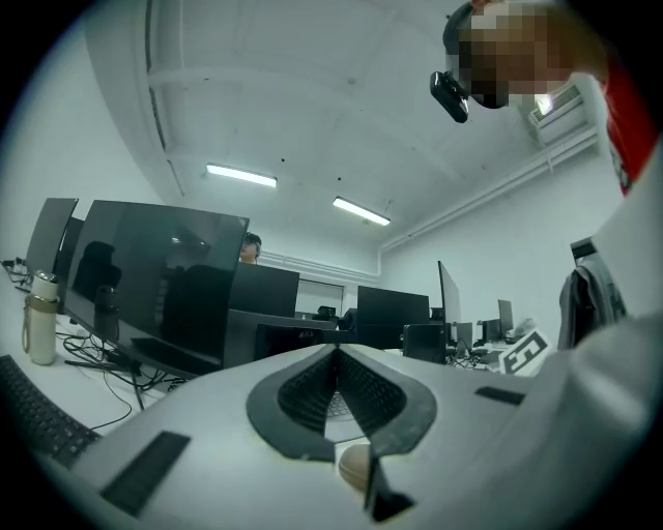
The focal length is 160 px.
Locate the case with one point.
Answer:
[354,469]

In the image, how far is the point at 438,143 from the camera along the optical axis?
5.501ft

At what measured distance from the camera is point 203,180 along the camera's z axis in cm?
270.2

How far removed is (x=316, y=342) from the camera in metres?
0.464

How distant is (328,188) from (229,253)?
2999 mm

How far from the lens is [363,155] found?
218.0 centimetres

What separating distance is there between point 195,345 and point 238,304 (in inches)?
15.96

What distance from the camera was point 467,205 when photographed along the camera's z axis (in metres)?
2.038

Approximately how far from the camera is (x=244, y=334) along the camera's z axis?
43.0cm

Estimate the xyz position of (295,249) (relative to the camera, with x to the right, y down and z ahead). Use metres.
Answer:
(-0.841, -0.334, 3.497)

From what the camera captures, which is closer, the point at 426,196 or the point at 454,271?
the point at 454,271

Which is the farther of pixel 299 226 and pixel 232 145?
pixel 299 226

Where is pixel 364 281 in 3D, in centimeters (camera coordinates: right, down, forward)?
(77.6, 40.7, 378.9)

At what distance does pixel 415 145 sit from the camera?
71.00 inches

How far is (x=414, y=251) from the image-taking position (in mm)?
3108

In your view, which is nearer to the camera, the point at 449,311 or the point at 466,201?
the point at 449,311

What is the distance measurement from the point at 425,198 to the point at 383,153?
1.307 m

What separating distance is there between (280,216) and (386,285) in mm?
3015
